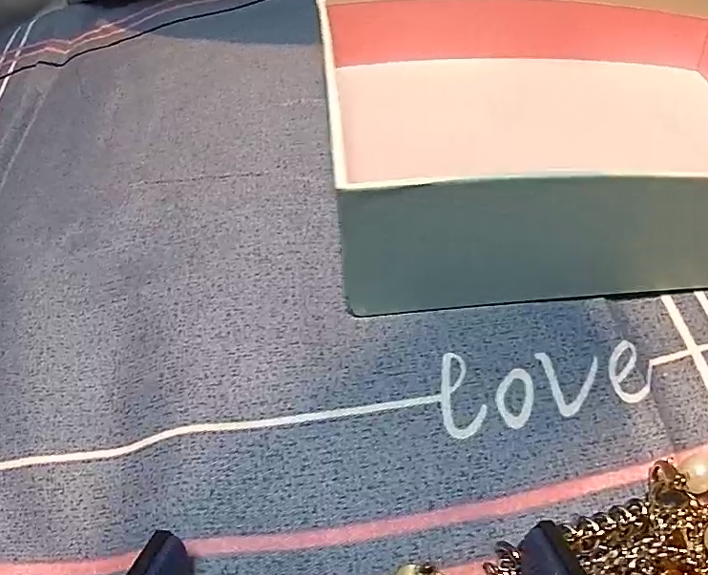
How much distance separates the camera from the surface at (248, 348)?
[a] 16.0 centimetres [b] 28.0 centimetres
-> [a]
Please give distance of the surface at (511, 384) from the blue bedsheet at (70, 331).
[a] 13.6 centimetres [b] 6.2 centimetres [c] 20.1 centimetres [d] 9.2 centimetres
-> [a]
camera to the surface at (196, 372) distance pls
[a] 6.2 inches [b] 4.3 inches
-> [a]
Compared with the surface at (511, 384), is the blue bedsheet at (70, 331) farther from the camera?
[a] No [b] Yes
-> [b]
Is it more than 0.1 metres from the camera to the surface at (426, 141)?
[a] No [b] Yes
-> [b]
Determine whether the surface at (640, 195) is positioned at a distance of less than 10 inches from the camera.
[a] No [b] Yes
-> [b]
